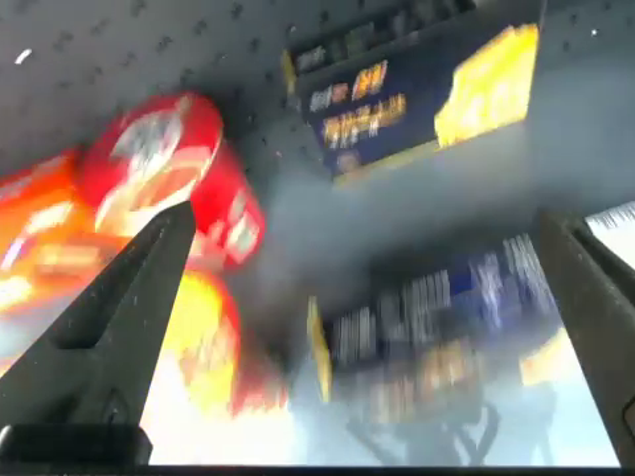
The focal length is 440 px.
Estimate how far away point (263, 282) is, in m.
0.334
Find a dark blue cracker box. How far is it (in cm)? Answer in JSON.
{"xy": [409, 81], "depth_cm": 28.9}
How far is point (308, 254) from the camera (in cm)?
33.5
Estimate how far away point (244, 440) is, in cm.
23.8
